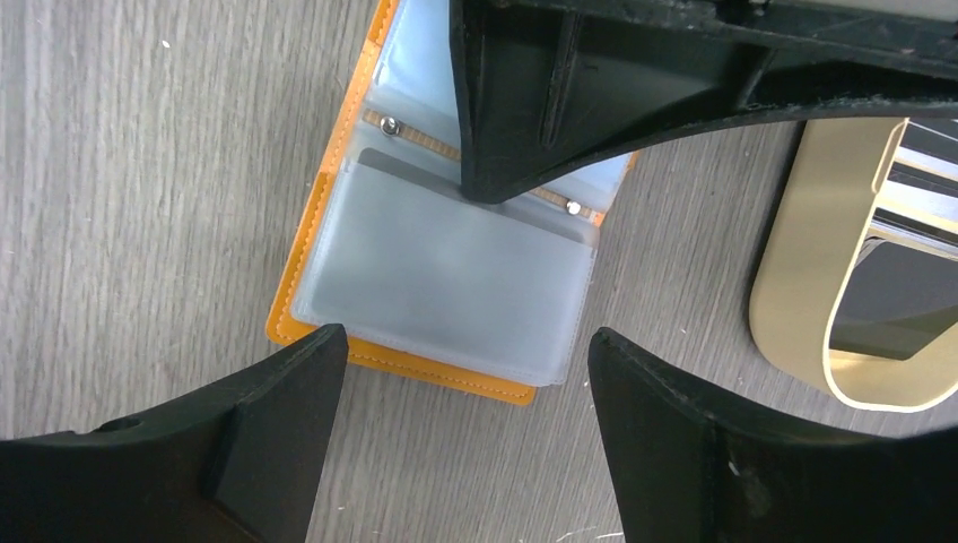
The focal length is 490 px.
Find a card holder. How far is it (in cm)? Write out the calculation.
Position in the image: (447, 276)
Edges: (323, 159), (596, 243)
Apparent size = sqrt((596 - 323)^2 + (243 - 159)^2) = 286 px
Physical size: about 10.0 cm
Distance = focal length * physical size / apparent size = 490 * 10.0 / 286 = 17.1 cm
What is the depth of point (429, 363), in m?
0.171
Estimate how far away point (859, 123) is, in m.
0.181
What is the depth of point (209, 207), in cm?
15.1
